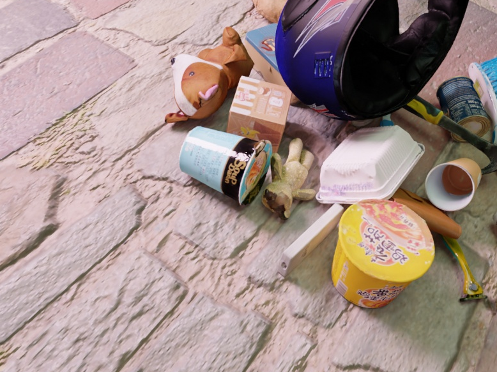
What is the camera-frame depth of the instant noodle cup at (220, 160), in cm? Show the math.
Opposite edges: (181, 148), (265, 176)
Real span across the view ≈ 14.0 cm
Span in pixels = √((265 − 181)² + (176 − 148)²) = 89 px
Focal length ≈ 590 px
Distance = focal length × real span ÷ span in pixels = 590 × 14.0 ÷ 89 = 92.8 cm
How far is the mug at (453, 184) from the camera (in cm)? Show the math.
Opposite edges: (424, 184), (478, 184)
Real span across the view ≈ 9.1 cm
Span in pixels = 478 − 424 = 54 px
Distance = focal length × real span ÷ span in pixels = 590 × 9.1 ÷ 54 = 99.4 cm
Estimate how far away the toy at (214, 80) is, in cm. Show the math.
Opposite edges: (165, 116), (253, 66)
Real span across the view ≈ 17.7 cm
Span in pixels = √((253 − 165)² + (116 − 66)²) = 101 px
Distance = focal length × real span ÷ span in pixels = 590 × 17.7 ÷ 101 = 103.4 cm
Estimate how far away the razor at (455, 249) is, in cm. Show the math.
Opposite edges: (456, 239), (472, 300)
Real span across the view ≈ 10.0 cm
Span in pixels = √((472 − 456)² + (300 − 239)²) = 63 px
Distance = focal length × real span ÷ span in pixels = 590 × 10.0 ÷ 63 = 93.7 cm
